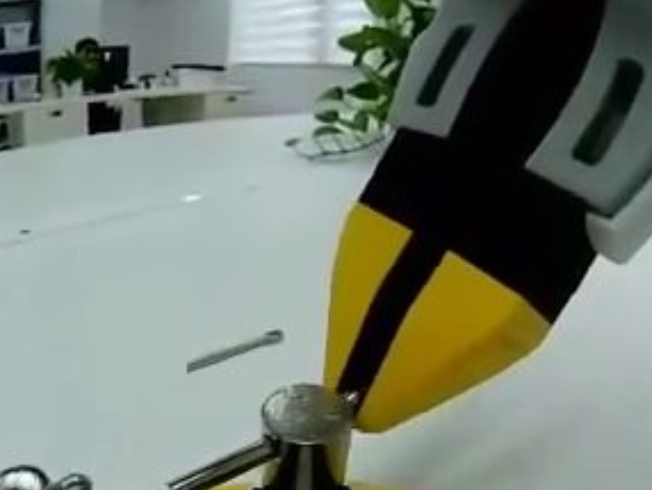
> Is the camera more than 6.2 in away from pixel 457,347? Return a boolean.
False
> Along the viewing direction, how far away is the upright metal pin at 302,445 (inches)?
3.6
> Need depth of pixel 28,62 from the camera. Answer in inches.
156.9
> Can you tell if pixel 614,477 is closer to the camera than pixel 37,23? Return a boolean.
True
> Depth to pixel 270,409, please. Answer in inches.
4.0
> What is the distance between the camera and pixel 60,251 (inches)?
12.9
> How far into the scene is pixel 12,153, counting from the camera (inches)?
30.4
